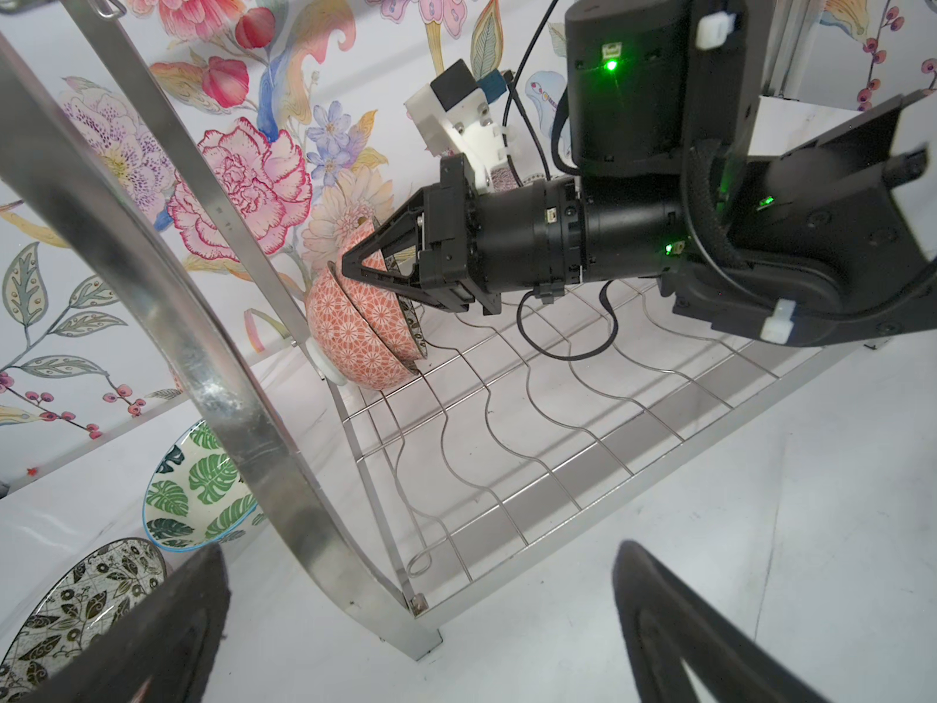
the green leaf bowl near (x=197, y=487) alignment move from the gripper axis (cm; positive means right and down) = (-20.0, 17.8)
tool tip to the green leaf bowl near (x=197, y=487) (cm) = 33.2
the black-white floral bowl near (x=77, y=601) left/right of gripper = left
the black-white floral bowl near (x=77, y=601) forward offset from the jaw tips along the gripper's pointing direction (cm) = 11.7
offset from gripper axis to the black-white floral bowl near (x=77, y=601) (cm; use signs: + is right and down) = (-25.5, 20.4)
